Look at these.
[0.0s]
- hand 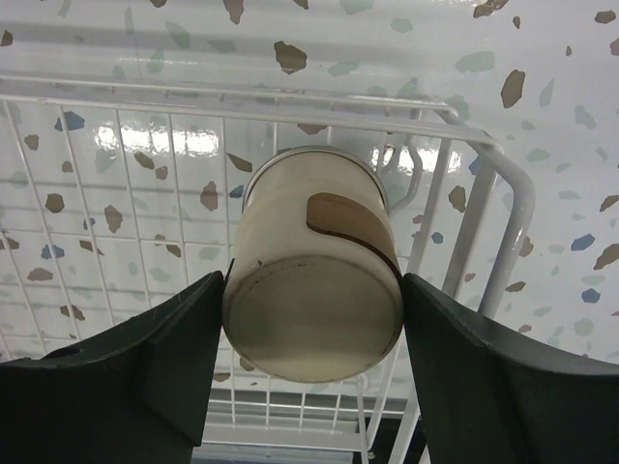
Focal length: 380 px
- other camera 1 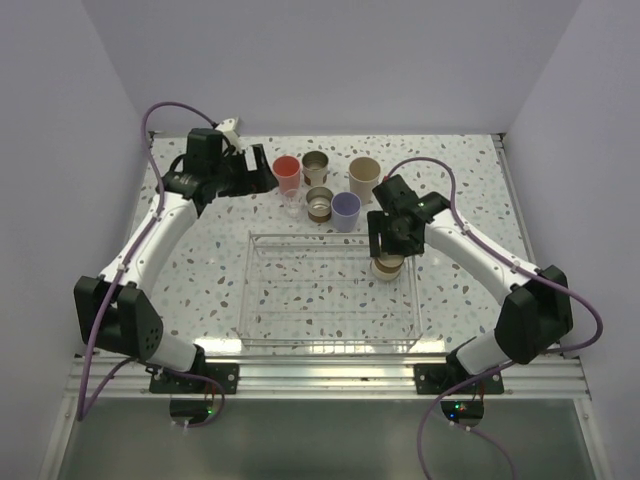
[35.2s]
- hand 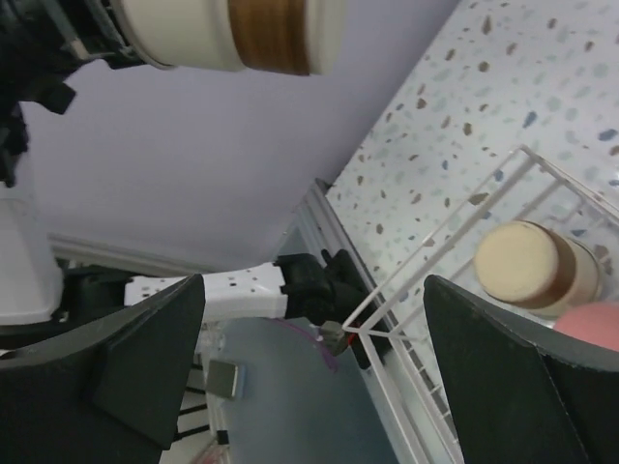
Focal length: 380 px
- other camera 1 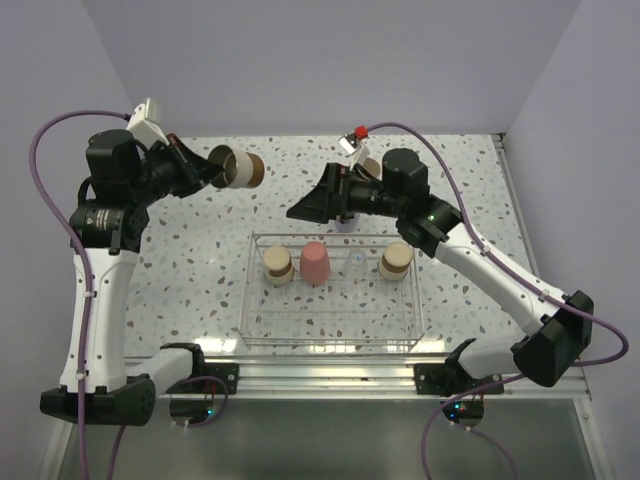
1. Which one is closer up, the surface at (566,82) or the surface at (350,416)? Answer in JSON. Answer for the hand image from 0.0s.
{"estimate": "surface at (566,82)"}
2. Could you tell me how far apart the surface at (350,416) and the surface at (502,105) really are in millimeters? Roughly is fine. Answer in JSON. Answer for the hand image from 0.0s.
{"estimate_mm": 291}
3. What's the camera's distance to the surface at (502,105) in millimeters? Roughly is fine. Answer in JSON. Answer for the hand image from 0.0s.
{"estimate_mm": 221}
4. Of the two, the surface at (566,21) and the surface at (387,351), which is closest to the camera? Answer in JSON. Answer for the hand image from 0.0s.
{"estimate": "surface at (387,351)"}
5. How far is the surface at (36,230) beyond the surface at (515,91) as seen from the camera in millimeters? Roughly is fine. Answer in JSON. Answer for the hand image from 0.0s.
{"estimate_mm": 51}
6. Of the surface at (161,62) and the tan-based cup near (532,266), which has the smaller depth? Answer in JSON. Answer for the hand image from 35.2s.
{"estimate": "surface at (161,62)"}
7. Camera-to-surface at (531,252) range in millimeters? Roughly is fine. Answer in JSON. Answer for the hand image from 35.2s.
{"estimate_mm": 285}
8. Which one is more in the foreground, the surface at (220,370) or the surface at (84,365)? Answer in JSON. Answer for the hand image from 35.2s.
{"estimate": "surface at (84,365)"}
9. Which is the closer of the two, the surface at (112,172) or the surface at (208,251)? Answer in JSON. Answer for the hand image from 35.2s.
{"estimate": "surface at (112,172)"}
